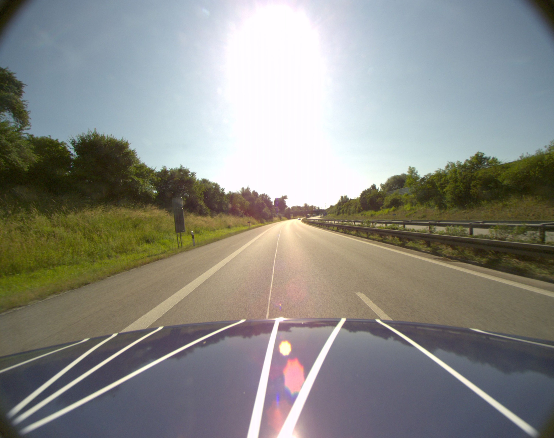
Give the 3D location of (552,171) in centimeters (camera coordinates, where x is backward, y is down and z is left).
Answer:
(-1879, -481, -2648)

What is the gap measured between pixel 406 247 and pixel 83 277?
13317mm

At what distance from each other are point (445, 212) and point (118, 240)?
125ft

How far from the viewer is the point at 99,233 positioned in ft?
35.8

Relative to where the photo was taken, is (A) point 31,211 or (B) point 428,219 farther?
(B) point 428,219

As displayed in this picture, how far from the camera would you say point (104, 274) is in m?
6.27

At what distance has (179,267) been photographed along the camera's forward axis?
7153 mm

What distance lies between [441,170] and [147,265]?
42946mm

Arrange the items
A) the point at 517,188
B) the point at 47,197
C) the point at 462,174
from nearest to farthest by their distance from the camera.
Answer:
the point at 47,197
the point at 517,188
the point at 462,174

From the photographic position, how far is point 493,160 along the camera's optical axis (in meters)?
25.6

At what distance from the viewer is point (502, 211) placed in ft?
68.3

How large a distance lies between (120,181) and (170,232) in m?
5.68

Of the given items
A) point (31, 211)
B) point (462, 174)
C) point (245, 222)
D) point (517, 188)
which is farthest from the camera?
point (245, 222)

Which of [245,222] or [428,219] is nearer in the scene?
[428,219]

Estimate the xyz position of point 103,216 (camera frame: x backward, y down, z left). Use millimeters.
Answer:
(-12452, -269, 11195)

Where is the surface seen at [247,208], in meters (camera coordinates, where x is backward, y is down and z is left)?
(-61.31, -4.00, 9.77)

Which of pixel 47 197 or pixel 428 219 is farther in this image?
pixel 428 219

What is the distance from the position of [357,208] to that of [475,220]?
47.6 metres

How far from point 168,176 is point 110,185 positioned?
10.4m

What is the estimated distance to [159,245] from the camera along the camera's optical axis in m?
13.5

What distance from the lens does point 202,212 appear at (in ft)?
96.6

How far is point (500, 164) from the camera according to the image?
79.4 ft

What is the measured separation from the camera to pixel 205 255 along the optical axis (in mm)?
9501
